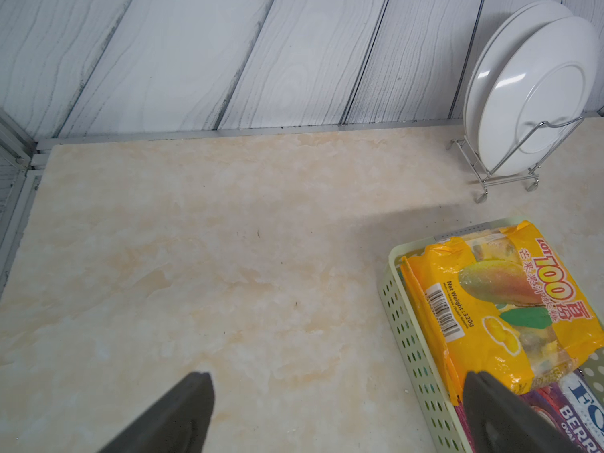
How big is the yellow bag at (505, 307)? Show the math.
Real size ≈ 15.8 cm
Edge pixels: (426, 340), (573, 280)
Size in pixels = sqrt((573 - 426)^2 + (340 - 280)^2) = 159 px
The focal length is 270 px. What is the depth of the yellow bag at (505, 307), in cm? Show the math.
Depth = focal length * real size / size in pixels = 270 * 15.8 / 159 = 26.8 cm
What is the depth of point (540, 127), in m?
0.381
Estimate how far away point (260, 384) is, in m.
0.291
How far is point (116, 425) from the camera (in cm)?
25.9
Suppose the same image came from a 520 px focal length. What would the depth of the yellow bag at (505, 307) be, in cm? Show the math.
Depth = focal length * real size / size in pixels = 520 * 15.8 / 159 = 51.7 cm
